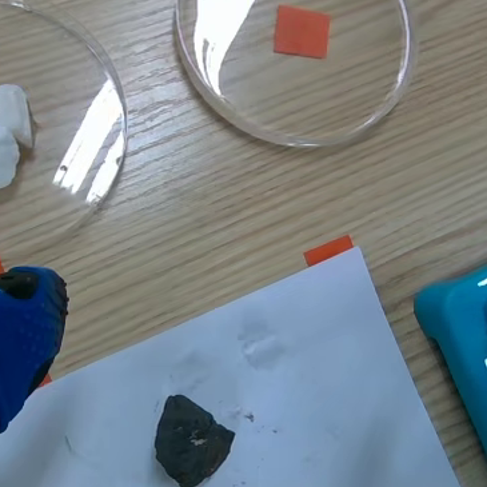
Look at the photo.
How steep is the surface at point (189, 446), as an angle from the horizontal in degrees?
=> 14
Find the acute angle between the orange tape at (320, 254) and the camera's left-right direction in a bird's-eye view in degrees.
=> 24
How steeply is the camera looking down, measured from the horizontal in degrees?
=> 73
